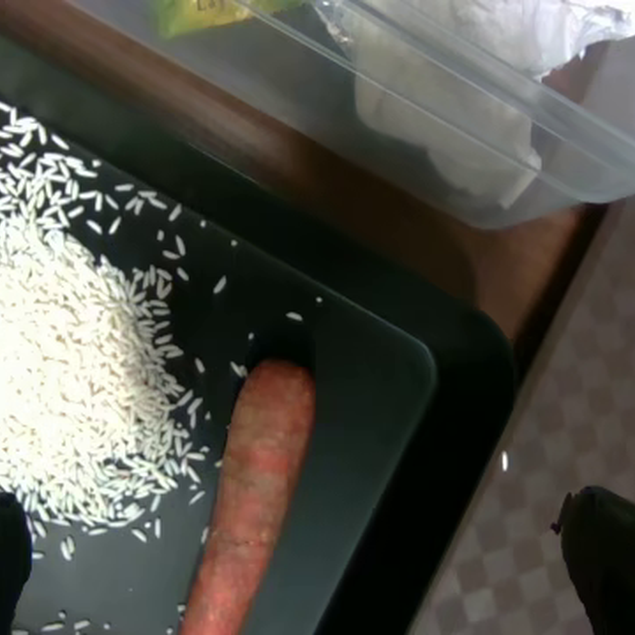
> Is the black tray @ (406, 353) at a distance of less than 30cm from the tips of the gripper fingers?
yes
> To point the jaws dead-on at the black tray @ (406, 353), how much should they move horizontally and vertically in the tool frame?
right 4.5cm, down 3.8cm
